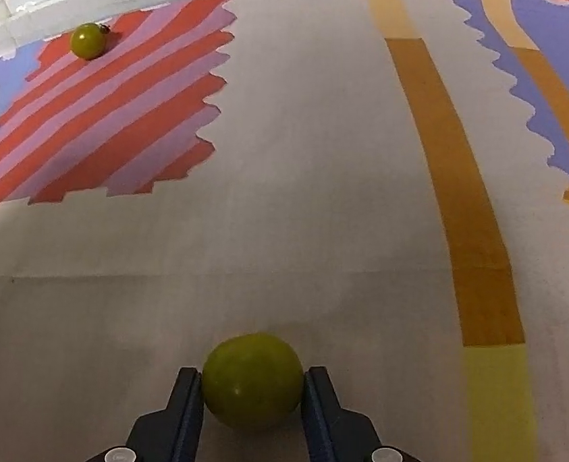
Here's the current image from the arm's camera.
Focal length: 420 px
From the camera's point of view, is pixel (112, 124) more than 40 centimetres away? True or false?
False.

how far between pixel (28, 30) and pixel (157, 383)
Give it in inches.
Around 13.5 inches, point to point.

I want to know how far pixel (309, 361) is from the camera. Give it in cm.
About 13.3 centimetres.

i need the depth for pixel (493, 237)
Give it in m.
0.152 metres from the camera.

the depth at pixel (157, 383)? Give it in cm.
The depth is 13.3 centimetres.

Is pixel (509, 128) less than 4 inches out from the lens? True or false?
False.

